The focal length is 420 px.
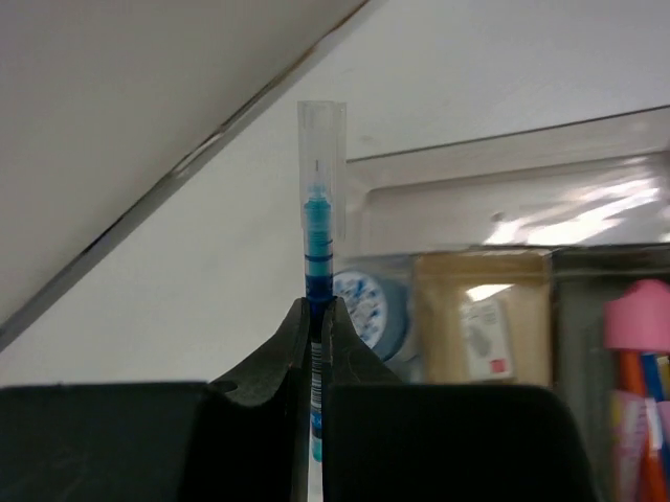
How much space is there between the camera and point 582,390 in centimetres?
26.6

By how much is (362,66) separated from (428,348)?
27.8cm

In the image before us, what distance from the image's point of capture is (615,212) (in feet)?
0.91

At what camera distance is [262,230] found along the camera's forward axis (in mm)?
427

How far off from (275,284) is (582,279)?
259 mm

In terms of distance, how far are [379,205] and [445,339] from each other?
128 mm

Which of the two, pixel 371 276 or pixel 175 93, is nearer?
pixel 371 276

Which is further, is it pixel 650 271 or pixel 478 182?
pixel 478 182

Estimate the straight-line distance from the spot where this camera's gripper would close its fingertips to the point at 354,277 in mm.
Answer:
131

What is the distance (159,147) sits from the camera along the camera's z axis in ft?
1.63

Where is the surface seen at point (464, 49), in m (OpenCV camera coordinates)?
(0.110, -0.177, 0.355)

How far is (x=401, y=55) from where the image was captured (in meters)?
0.39

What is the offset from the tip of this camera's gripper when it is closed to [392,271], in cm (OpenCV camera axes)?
(4.1, -0.8, 12.2)

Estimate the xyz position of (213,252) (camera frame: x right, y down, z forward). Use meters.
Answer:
(-0.137, -0.002, 0.456)

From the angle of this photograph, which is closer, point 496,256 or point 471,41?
point 496,256

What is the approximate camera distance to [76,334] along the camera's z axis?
54.8 cm

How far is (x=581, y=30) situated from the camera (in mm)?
311

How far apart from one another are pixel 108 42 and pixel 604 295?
459mm

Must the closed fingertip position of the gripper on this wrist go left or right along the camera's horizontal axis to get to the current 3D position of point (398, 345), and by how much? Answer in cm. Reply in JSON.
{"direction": "right", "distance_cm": 4.6}

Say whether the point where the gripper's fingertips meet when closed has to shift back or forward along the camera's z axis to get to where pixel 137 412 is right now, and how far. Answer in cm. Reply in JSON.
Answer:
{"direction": "back", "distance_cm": 11.7}

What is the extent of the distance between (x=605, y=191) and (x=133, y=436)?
0.33 meters

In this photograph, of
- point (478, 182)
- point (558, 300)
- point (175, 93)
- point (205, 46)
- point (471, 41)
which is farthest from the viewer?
point (175, 93)

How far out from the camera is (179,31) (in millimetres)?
395

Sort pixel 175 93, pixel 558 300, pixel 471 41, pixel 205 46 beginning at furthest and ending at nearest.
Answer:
1. pixel 175 93
2. pixel 205 46
3. pixel 471 41
4. pixel 558 300

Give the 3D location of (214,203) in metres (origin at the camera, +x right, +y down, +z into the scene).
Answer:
(-0.140, -0.058, 0.471)

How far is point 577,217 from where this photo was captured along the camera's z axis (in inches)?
11.36

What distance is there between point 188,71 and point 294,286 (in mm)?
253
